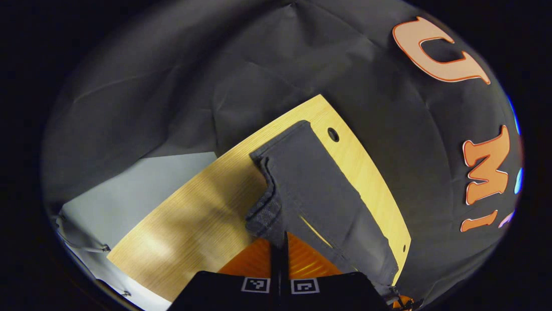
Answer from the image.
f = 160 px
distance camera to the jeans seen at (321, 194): 0.321m
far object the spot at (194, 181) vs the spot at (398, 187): The spot at (398, 187)
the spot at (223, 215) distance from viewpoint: 0.193m
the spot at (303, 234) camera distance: 0.245m
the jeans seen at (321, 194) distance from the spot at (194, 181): 0.249m
